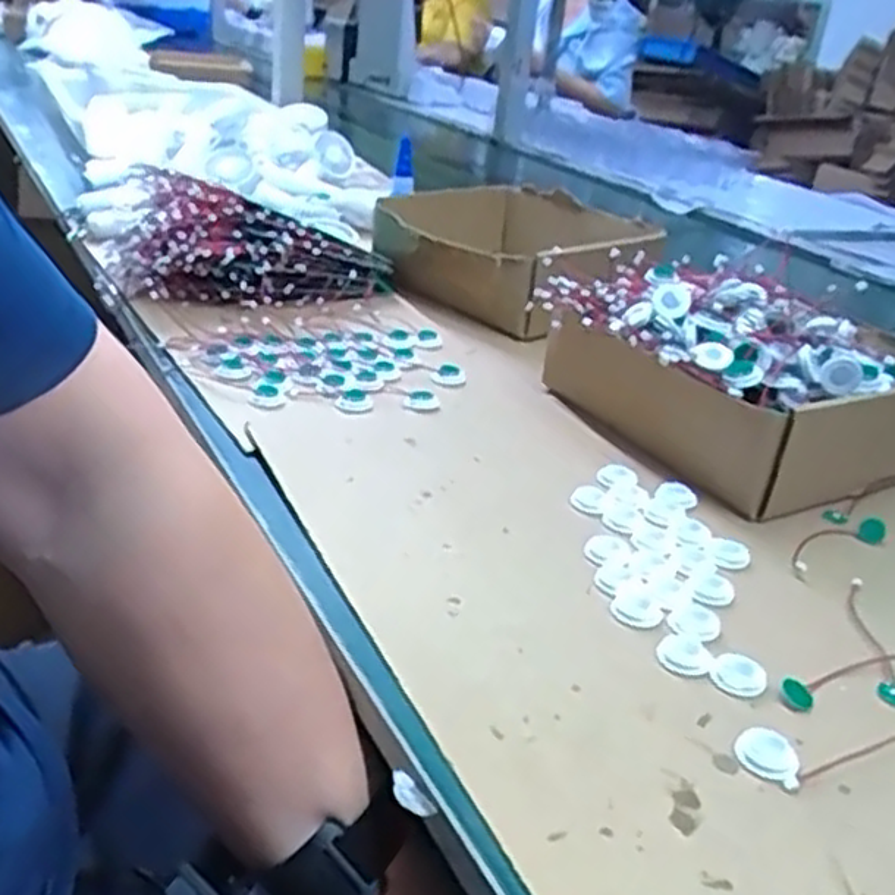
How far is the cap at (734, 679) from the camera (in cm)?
40.4
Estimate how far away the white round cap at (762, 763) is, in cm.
36.1
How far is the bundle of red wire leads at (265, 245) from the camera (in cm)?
78.2
